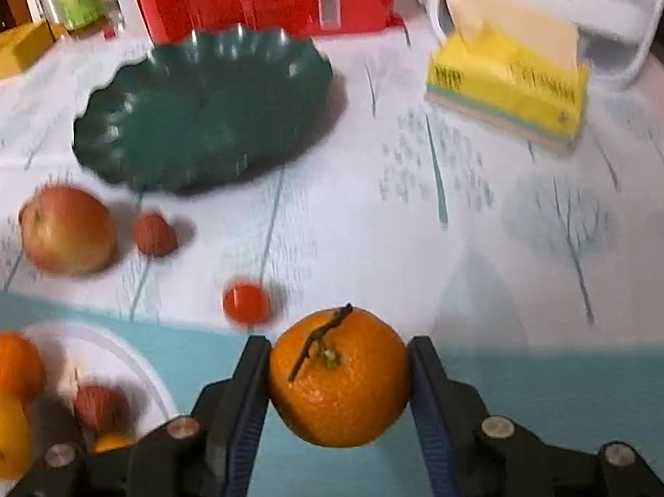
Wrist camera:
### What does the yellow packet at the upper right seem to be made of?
It looks like soft, thin plastic wrapping.

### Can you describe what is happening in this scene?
A black two-fingered gripper is holding an orange citrus fruit with a stem above a table with a patterned white and teal covering. Other fruit, a dark green dish with a wavy rim and a yellow packet are spread around the table. Part of a white plate with more produce on it shows at the lower left.

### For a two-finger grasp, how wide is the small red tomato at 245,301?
Edge to edge, the small red tomato at 245,301 spans 1.0 inches.

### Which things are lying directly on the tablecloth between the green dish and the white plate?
A red and yellow round fruit, a small reddish-brown fruit, a small red tomato

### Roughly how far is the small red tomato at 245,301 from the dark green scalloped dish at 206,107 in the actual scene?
Going straight from the small red tomato at 245,301 to the dark green scalloped dish at 206,107 covers 8.6 inches.

